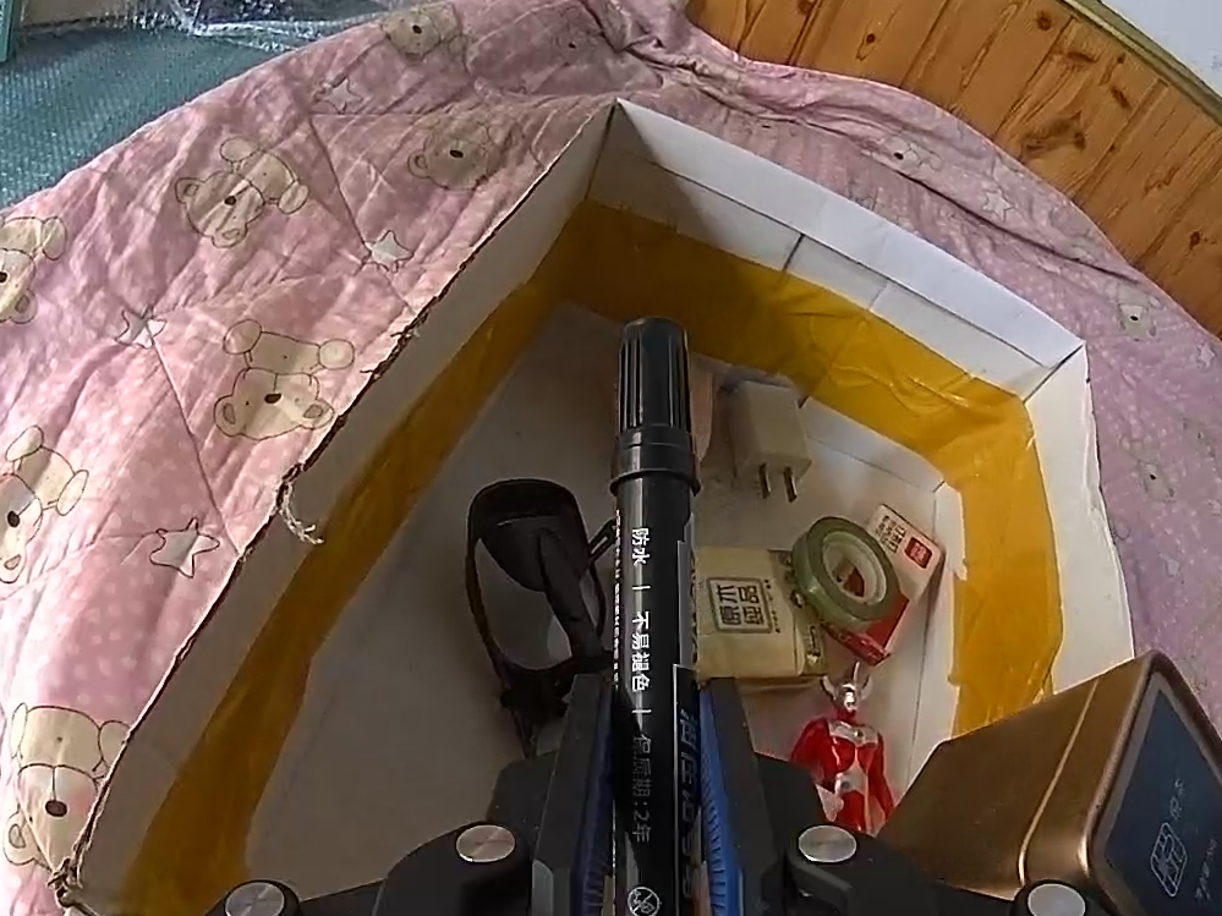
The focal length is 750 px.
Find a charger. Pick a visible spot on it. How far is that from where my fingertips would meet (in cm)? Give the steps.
Where the fingertips would meet: pixel (650, 699), depth ≈ 13.1 cm
Charger: pixel (763, 411), depth ≈ 33.7 cm
Forward = object depth − fingertip depth = 33.7 − 13.1 = 20.6 cm
Right of the fingertips ≈ 5.1 cm
Down from the fingertips ≈ -7.7 cm
Distance = √(forward² + right² + down²) = √(20.6² + 5.1² + (-7.7)²) = 22.6 cm
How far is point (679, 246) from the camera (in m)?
0.30
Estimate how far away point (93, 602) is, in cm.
20.8
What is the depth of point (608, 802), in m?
0.10
